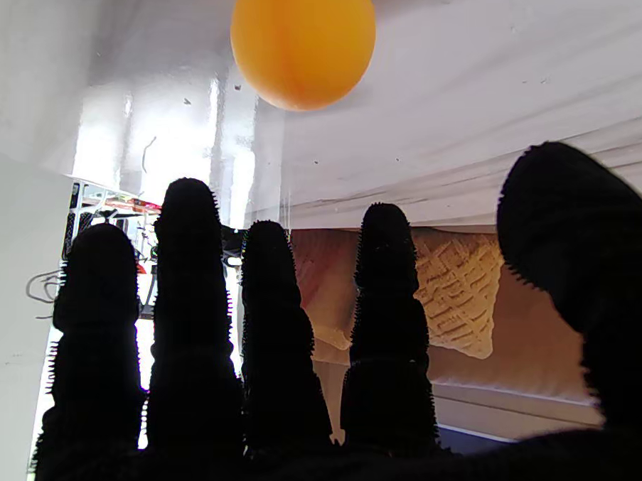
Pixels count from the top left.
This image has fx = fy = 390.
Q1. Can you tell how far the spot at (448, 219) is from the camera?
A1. Estimated at 17.1 in.

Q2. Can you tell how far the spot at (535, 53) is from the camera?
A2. Estimated at 5.8 in.

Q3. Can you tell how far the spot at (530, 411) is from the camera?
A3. Estimated at 20.2 in.

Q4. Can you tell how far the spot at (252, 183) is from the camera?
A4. Estimated at 12.5 in.

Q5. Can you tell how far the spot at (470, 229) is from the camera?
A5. Estimated at 23.1 in.

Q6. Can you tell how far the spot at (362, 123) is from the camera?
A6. Estimated at 8.1 in.

